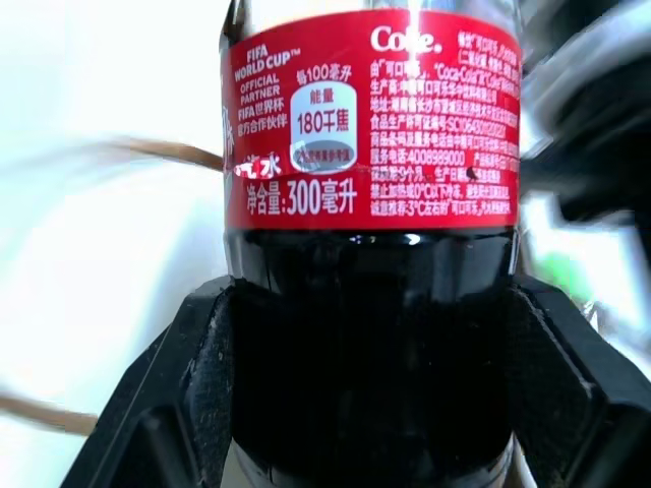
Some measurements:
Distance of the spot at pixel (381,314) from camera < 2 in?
No

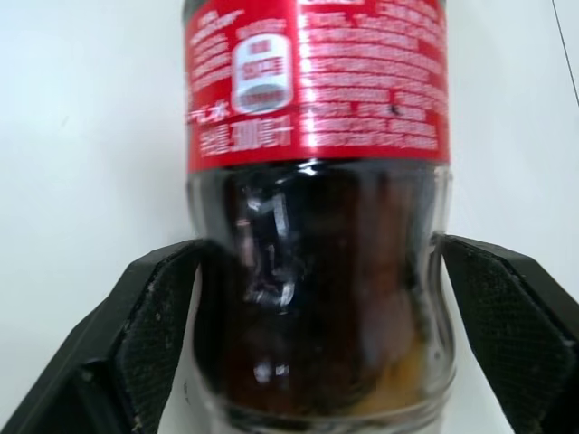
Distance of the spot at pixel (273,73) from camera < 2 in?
No

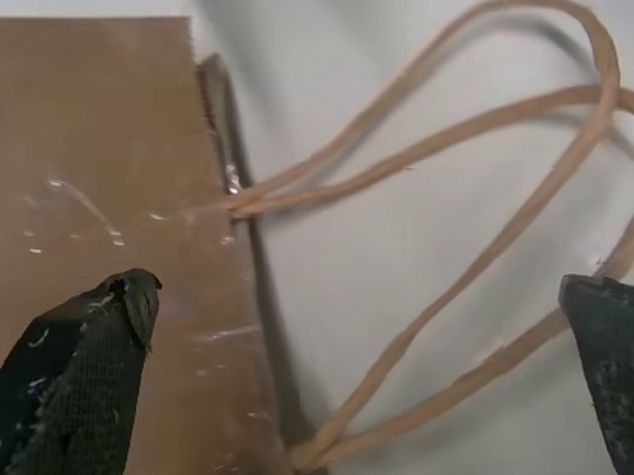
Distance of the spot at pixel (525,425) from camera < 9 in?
Yes

